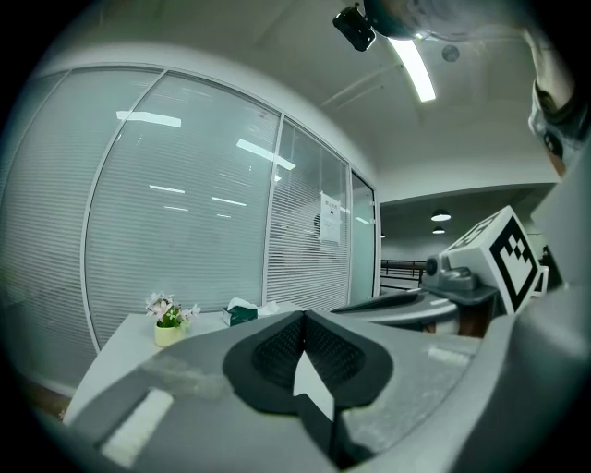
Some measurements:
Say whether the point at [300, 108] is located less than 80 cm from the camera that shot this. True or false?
False
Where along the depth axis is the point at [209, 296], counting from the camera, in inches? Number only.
26.1
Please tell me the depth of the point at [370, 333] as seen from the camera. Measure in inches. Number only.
2.5
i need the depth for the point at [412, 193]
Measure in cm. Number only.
176.6
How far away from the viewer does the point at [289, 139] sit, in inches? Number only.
42.3
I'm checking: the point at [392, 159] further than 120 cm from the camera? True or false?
True
